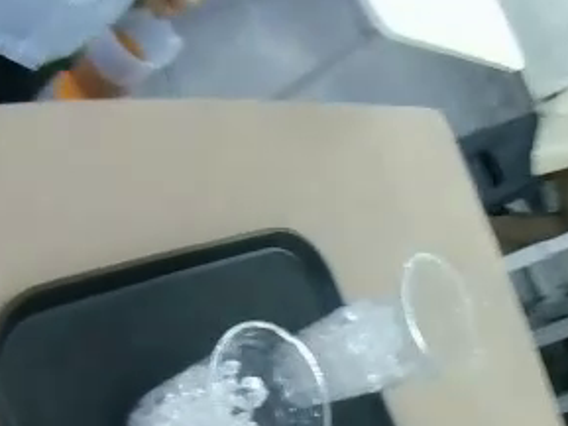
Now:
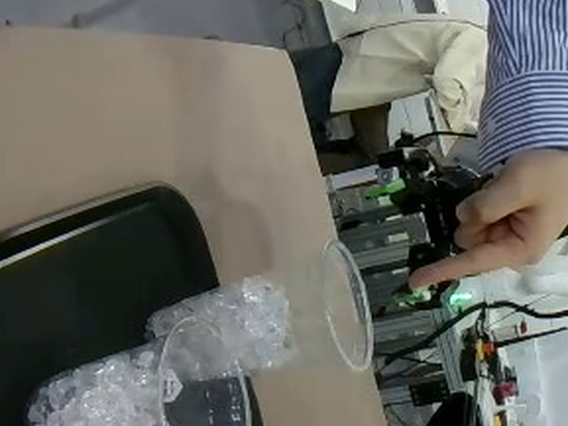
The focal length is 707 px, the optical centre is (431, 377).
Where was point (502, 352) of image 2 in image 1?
out of view
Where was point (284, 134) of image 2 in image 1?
[436, 184]
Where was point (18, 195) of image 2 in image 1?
[129, 238]
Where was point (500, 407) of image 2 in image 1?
out of view
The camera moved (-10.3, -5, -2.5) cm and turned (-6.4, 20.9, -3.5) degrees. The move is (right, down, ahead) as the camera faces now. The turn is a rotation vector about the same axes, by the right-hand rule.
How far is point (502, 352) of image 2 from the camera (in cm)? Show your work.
Match in image 1: out of view, so can't triangulate
Estimated depth ≈ 315.6 cm
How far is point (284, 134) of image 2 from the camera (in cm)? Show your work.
Match in image 1: (436, 184)
Lens distortion: too large to triangulate
Estimated depth ≈ 80.9 cm
